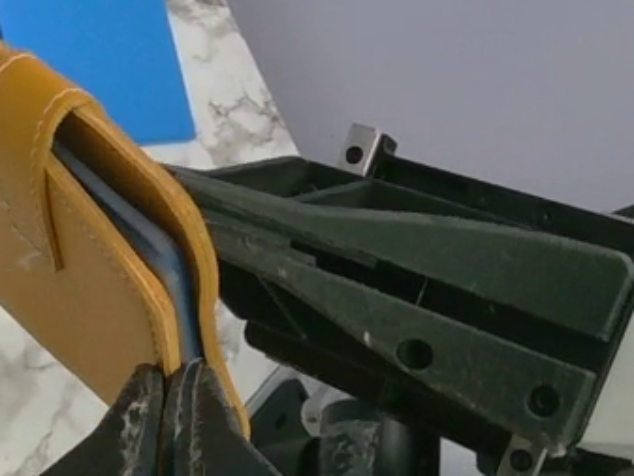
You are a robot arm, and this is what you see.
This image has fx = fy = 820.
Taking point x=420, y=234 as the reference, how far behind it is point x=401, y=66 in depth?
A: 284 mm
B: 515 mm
B
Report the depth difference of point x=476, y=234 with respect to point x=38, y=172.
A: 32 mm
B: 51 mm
B
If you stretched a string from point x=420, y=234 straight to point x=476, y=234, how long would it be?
13 mm.
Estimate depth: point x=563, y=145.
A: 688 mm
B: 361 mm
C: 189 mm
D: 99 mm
A
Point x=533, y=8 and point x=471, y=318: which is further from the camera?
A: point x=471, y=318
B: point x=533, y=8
B
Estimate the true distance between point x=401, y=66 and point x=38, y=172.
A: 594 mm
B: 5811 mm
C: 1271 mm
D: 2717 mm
A
